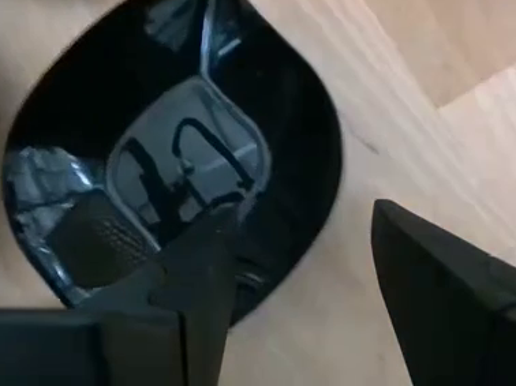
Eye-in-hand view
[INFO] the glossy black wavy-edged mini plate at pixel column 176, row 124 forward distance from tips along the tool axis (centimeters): 2.2
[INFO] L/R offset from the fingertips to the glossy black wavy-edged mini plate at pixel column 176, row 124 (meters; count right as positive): -0.034
